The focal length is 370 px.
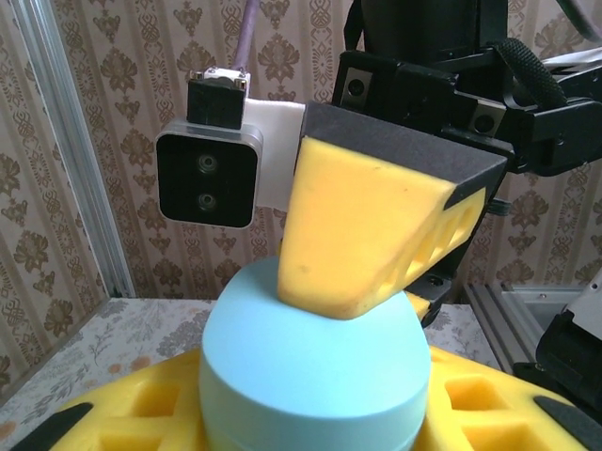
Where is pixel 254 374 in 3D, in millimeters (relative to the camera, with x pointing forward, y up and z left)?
(52, -21, 7)

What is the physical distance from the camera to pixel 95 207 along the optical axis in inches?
28.44

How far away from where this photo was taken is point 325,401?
49 mm

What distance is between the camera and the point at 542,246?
26.02 inches

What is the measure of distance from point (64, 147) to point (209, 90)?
2.190 ft

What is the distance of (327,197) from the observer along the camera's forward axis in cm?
7.1

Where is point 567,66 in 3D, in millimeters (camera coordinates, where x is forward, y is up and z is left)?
(219, 96, -159)

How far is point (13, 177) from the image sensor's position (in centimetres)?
57.7

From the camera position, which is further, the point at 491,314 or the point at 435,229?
the point at 491,314

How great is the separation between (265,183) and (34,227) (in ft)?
2.072

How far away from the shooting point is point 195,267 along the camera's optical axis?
2.545ft

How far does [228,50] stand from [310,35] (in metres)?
0.137

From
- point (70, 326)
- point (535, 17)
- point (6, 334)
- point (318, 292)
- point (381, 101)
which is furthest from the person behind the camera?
point (70, 326)

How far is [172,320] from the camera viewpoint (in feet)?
2.197

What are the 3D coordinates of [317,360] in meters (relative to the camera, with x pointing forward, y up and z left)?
(0.055, -0.020, -0.002)

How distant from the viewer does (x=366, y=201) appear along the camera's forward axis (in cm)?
6.9

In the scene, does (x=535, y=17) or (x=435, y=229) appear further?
(x=535, y=17)

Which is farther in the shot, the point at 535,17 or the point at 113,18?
the point at 113,18

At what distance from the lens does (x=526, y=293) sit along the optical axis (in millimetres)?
665

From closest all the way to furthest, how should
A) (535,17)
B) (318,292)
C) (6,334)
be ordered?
(318,292), (535,17), (6,334)

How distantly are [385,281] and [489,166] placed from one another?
0.037 metres

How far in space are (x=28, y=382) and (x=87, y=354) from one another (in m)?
0.081

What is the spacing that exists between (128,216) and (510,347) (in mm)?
730
